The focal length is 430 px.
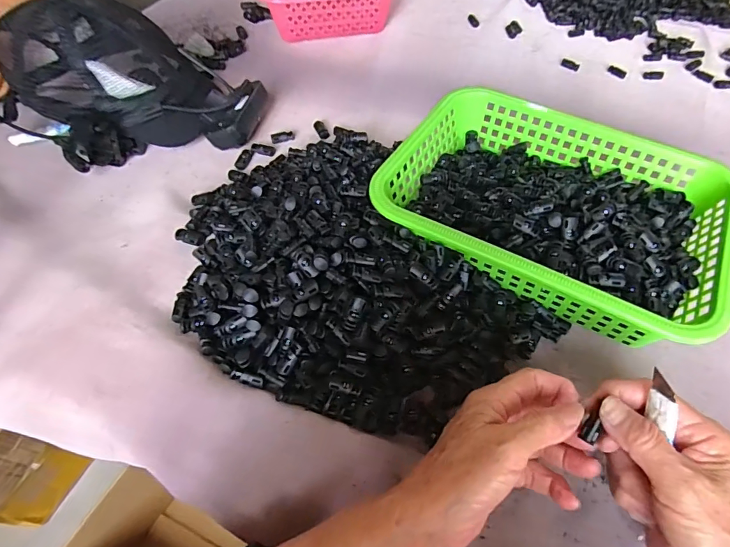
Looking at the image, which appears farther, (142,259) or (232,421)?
(142,259)

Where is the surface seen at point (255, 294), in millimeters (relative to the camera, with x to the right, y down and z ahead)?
(-86, 17, 356)

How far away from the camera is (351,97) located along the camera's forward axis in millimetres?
606

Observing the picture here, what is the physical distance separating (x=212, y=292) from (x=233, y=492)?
16.1 cm

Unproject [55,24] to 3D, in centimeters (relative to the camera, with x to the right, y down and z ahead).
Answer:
(-30.9, -25.1, 46.6)

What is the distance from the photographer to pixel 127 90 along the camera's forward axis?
0.49 m

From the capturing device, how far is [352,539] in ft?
0.75

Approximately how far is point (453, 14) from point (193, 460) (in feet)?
2.56

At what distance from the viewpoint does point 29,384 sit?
1.199ft

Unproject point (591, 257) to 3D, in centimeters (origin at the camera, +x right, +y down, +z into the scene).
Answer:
(18.7, -1.3, 34.0)

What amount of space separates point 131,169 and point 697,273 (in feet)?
1.94

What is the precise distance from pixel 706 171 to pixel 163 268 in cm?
51.8

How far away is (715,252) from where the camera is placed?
337 millimetres

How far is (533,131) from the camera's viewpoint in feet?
1.49

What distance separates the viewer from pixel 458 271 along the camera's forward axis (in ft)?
1.20

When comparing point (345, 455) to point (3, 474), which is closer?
point (345, 455)

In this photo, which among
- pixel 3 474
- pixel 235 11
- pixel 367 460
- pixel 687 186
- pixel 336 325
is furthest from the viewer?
pixel 235 11

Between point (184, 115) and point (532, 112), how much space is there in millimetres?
393

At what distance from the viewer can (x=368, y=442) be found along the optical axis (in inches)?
12.39

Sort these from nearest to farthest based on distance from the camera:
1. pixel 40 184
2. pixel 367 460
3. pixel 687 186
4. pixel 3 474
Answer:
pixel 367 460, pixel 687 186, pixel 40 184, pixel 3 474

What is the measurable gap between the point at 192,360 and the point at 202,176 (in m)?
0.24

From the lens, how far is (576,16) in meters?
0.73
